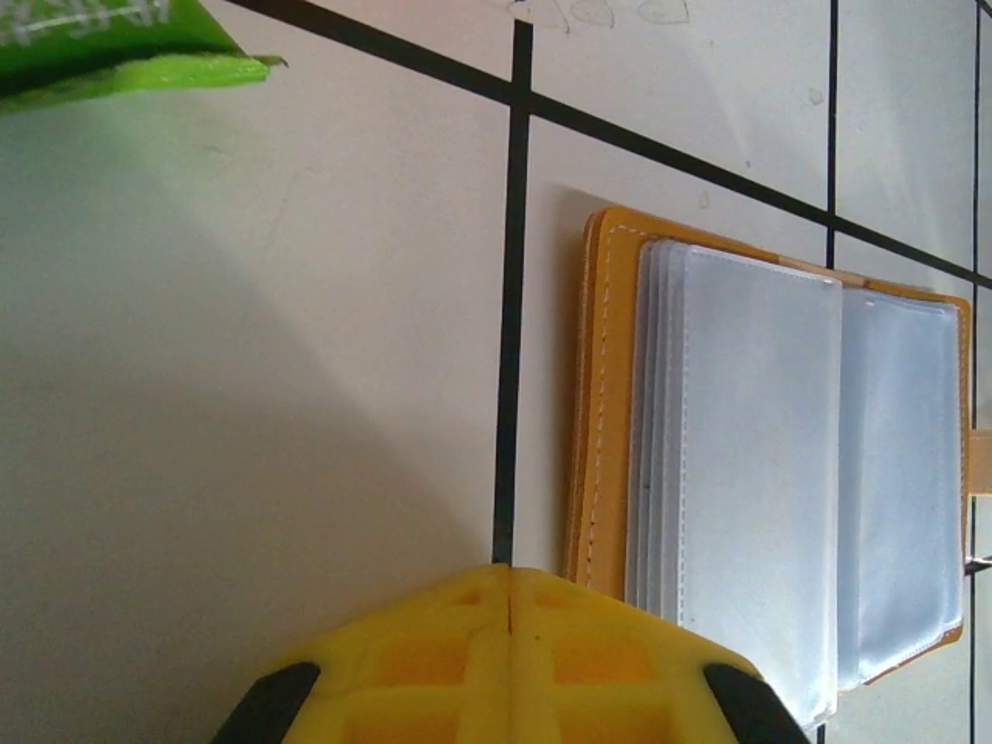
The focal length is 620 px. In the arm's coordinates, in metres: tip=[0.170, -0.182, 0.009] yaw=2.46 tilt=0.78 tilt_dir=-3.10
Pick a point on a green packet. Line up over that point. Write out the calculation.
Green packet: at (67, 50)
Where the gripper would land: (493, 594)
Offset right in the image ~ -0.056 m
Offset up in the image ~ 0.061 m
Image right, in the arm's axes = (cos(yaw), sin(yaw)) = (cos(2.46), sin(2.46)) = (-0.777, 0.630)
Image up, in the arm's axes = (-sin(yaw), cos(yaw)) = (-0.630, -0.777)
Move = offset right * image right + offset up * image up = -0.056 * (-0.777, 0.630) + 0.061 * (-0.630, -0.777) = (0.005, -0.083) m
Target = tip + move = (0.170, -0.182) + (0.005, -0.083) = (0.175, -0.265) m
Length of the move = sqrt(0.005**2 + (-0.083)**2) = 0.083 m
Lined up before moving (within 0.02 m)? 0.083 >= 0.02, so no
